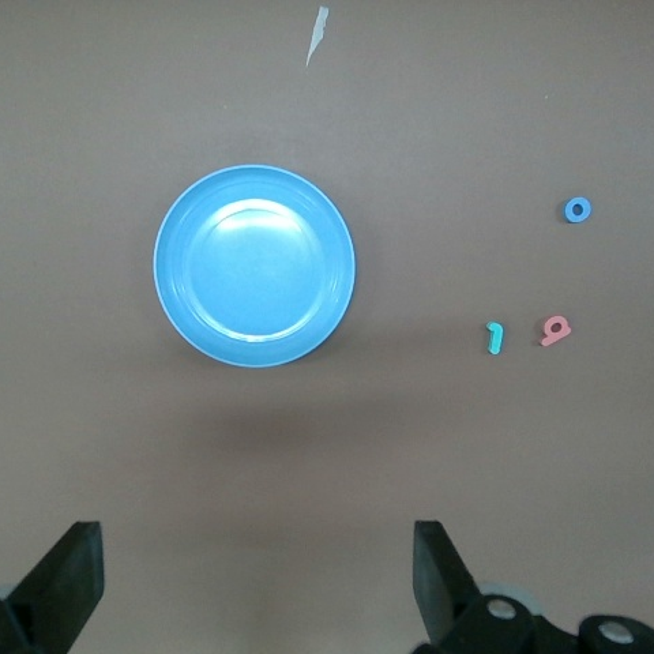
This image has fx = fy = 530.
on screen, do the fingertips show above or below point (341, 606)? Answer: The fingertips appear above point (341, 606) in the photo.
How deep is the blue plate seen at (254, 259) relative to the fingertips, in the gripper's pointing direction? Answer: Around 379 mm forward.
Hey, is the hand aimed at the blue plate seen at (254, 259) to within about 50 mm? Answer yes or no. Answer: No
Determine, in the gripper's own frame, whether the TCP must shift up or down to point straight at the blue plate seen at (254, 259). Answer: You'd move up.
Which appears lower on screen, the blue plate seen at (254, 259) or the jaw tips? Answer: The jaw tips are lower in the camera image.
